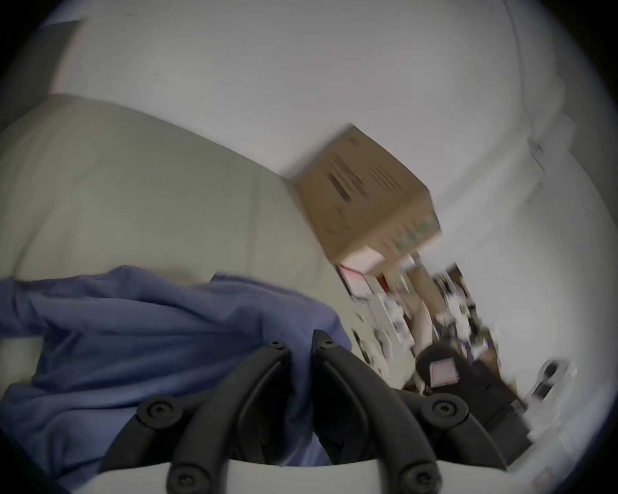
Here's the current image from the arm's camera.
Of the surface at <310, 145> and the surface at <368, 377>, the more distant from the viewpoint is the surface at <310, 145>.
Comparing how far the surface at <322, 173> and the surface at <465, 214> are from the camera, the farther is the surface at <465, 214>.
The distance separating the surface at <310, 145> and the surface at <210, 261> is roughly 86 cm.
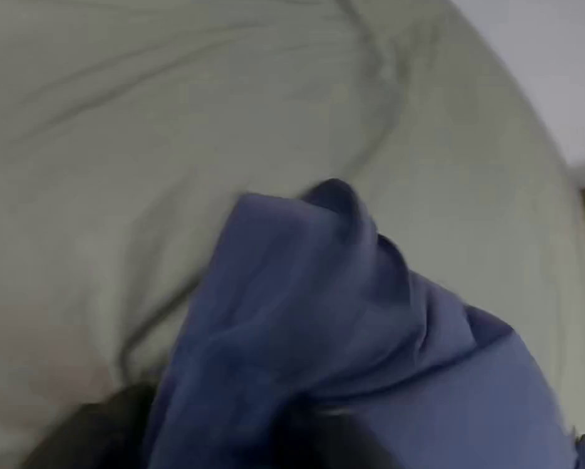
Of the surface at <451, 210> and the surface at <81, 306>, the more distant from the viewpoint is the surface at <451, 210>.
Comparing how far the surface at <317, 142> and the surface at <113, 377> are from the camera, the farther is the surface at <317, 142>.
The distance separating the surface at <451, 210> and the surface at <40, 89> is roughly 23 cm.
